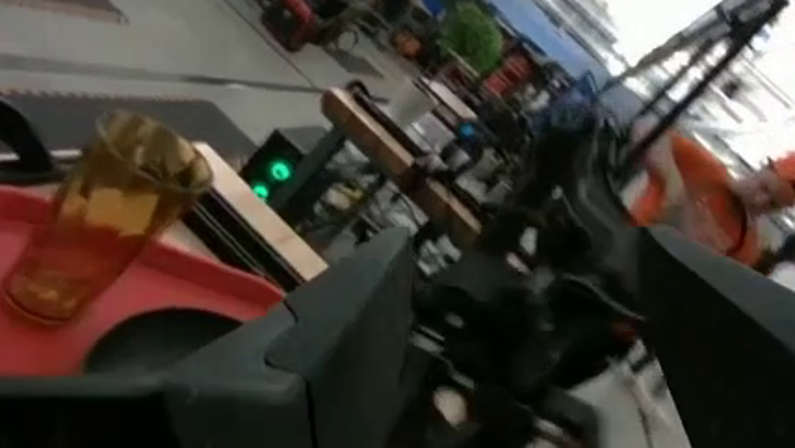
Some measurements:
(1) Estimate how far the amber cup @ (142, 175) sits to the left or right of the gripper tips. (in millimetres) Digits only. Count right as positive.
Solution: -247
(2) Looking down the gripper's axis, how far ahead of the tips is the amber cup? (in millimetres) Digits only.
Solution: 292
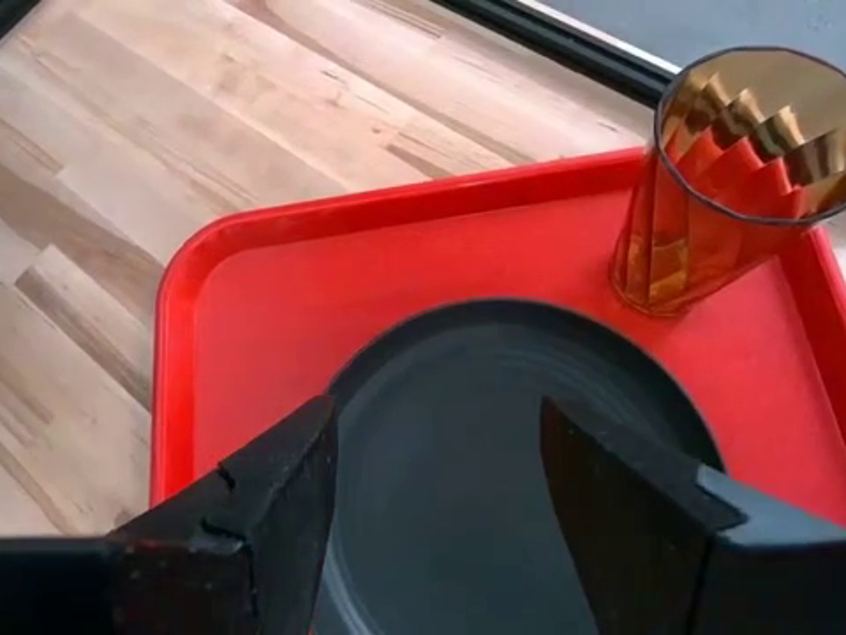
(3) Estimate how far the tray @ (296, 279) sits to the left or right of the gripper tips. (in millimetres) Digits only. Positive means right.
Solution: -82
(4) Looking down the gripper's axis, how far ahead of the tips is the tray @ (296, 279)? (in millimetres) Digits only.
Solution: 315
